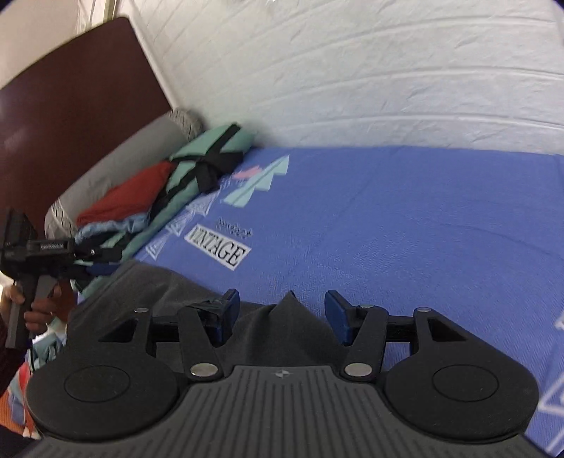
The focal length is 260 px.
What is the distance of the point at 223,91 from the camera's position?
0.653 metres

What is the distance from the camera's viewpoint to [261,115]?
2.077ft

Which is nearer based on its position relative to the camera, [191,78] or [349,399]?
[349,399]

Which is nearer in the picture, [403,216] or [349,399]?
[349,399]

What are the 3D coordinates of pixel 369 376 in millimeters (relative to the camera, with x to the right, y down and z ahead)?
(21, 35, 53)

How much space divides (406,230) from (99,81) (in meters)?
0.985

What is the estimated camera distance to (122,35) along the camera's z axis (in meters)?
0.617

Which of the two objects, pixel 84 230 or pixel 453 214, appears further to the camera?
pixel 84 230

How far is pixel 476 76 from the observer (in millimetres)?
242

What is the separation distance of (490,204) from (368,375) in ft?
0.830

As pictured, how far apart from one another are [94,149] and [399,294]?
0.935 metres

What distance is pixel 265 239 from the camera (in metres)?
0.337

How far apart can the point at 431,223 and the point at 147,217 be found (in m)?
0.496

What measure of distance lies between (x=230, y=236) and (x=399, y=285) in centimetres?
25.3

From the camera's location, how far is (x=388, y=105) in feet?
1.271

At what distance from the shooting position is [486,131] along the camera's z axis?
284 millimetres

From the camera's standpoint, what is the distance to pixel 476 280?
164 millimetres

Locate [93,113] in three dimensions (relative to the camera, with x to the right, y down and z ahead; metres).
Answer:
(-0.637, -0.390, 0.652)

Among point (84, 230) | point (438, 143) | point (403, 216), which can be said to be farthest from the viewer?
point (84, 230)

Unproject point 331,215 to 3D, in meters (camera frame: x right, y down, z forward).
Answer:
(0.060, -0.016, 0.314)

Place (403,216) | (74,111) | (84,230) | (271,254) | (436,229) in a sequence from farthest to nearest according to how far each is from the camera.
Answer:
(74,111)
(84,230)
(271,254)
(403,216)
(436,229)

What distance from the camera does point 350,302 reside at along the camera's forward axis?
214 mm

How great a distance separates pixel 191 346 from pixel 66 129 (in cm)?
94.7
